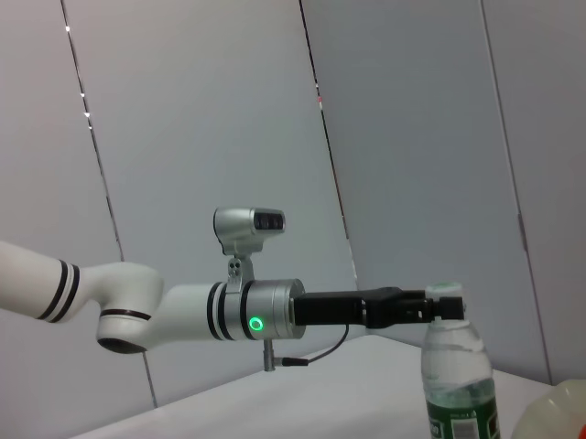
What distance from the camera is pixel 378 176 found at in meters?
0.922

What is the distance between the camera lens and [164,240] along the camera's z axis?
90.5cm

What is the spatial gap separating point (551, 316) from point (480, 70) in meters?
0.315

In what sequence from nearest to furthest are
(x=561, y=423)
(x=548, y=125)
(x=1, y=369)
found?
(x=561, y=423)
(x=548, y=125)
(x=1, y=369)

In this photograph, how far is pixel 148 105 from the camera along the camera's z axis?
2.969 ft

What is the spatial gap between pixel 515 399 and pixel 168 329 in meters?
0.411

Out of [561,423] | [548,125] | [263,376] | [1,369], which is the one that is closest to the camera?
[561,423]

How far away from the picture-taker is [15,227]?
32.08 inches

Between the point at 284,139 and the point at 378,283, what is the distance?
0.310m

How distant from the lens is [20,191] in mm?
820

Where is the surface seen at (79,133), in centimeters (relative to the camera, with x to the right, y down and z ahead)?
(-33.8, -13.5, 85.9)

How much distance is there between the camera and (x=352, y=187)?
3.275 feet

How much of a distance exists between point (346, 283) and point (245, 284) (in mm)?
512

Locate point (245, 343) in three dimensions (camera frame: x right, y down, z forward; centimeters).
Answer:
(-9.2, 21.3, 95.9)

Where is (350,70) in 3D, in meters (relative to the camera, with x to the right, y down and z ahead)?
(0.085, -0.250, 0.927)

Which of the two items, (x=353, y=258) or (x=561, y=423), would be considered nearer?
(x=561, y=423)

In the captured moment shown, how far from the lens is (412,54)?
2.593 ft

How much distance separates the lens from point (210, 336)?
0.560 metres

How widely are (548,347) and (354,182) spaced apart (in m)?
0.426

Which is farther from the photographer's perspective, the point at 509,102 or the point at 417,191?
the point at 417,191

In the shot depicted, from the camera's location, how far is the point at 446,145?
2.530ft

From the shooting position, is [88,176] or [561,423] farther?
[88,176]

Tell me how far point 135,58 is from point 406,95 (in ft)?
1.431
